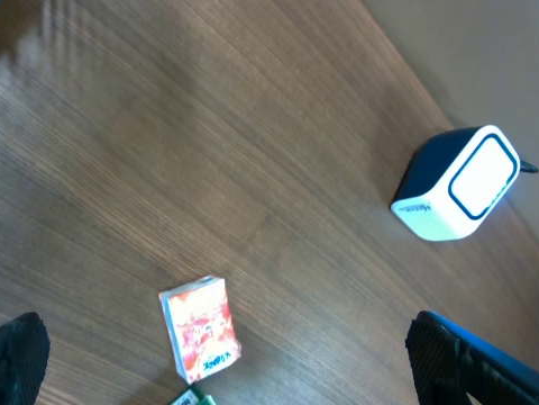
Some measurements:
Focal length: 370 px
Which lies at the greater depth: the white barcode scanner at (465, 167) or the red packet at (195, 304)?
the white barcode scanner
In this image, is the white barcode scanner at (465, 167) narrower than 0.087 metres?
no
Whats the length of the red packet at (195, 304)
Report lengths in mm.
74 millimetres
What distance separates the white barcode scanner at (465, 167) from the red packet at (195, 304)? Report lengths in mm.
321 millimetres
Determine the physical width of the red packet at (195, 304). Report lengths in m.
0.052 metres
